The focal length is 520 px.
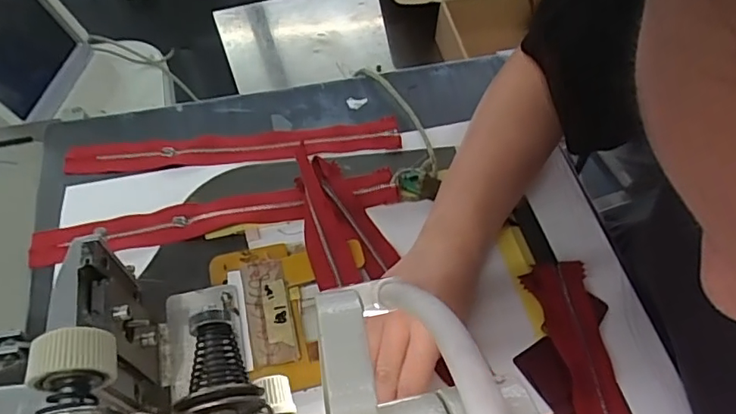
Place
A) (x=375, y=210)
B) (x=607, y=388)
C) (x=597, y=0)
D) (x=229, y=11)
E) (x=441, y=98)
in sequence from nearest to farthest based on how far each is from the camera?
(x=607, y=388) < (x=375, y=210) < (x=441, y=98) < (x=597, y=0) < (x=229, y=11)

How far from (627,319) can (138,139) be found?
437 millimetres

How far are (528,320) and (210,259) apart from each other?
0.250 m

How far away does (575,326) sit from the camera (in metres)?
0.399

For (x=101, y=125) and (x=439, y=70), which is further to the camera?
(x=439, y=70)

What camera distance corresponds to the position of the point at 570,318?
0.402 m

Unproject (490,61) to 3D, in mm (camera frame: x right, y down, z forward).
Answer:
(125, -148, 536)

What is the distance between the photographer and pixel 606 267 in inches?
16.52

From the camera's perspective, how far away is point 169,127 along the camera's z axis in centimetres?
48.7

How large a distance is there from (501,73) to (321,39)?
21.94 inches

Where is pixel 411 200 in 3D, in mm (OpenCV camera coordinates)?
(37, -6, 448)

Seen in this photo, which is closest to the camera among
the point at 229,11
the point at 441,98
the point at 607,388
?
the point at 607,388

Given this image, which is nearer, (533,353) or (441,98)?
(533,353)

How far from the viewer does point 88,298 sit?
0.292 metres

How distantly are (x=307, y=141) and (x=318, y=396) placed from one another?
0.223m

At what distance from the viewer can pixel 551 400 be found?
1.191ft

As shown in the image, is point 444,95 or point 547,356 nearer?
point 547,356

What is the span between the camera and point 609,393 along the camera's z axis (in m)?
0.377

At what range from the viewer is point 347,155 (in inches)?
18.63

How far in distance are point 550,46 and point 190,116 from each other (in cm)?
61.5

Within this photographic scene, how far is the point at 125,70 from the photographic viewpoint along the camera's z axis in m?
0.699

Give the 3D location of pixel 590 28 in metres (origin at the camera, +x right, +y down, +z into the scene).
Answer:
(0.368, -0.294, 0.864)

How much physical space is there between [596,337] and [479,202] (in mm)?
134
